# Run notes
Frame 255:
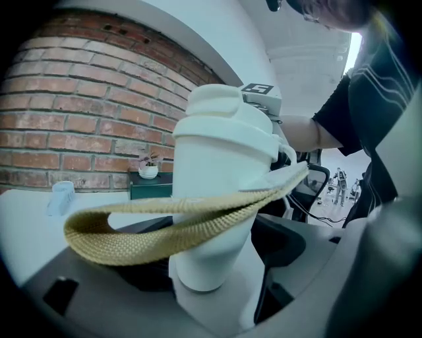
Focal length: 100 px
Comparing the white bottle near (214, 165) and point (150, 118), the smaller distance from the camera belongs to the white bottle near (214, 165).
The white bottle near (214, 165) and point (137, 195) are 25cm apart.
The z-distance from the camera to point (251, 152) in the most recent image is 6cm.
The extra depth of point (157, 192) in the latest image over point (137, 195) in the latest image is 4cm.
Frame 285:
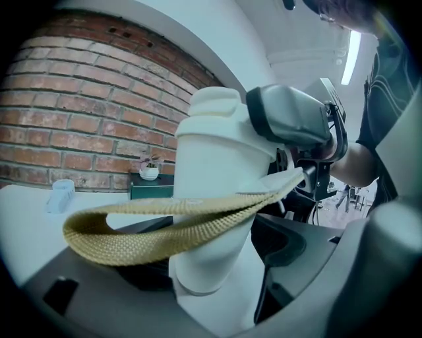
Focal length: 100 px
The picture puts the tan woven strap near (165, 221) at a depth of 8cm.
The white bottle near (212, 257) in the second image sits 7cm from the camera.
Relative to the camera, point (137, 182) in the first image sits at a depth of 22cm.
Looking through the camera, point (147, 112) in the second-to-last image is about 30cm away.
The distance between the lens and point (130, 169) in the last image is 29cm.
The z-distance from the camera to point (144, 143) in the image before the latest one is 31cm.
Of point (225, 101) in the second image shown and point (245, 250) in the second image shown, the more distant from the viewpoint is point (245, 250) in the second image shown.
